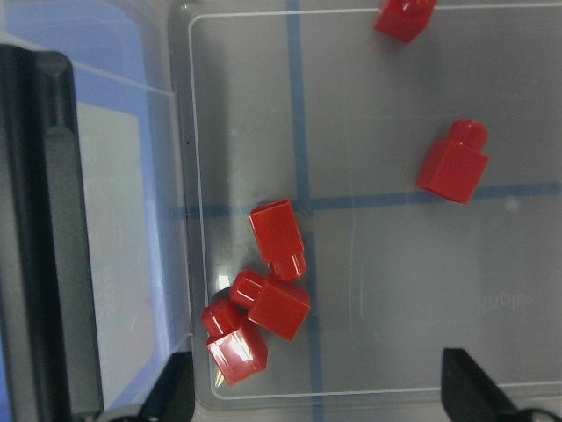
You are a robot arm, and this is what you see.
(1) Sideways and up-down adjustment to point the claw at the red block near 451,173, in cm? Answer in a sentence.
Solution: Move 11.2 cm right and 7.1 cm up to align with the red block near 451,173.
